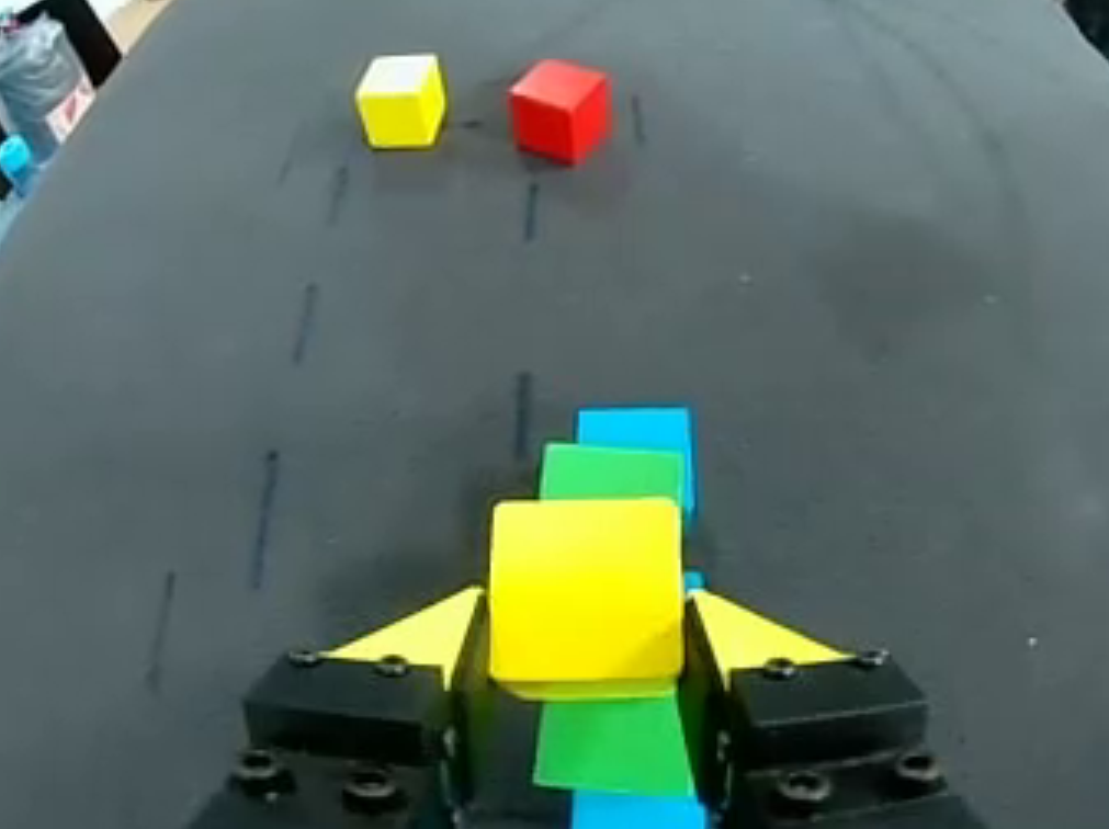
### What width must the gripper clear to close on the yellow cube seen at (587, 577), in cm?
It's about 3.0 centimeters across.

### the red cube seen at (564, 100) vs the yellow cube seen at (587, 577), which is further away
The red cube is more distant.

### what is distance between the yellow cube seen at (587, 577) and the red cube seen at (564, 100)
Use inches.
I'd say 8.2 inches.

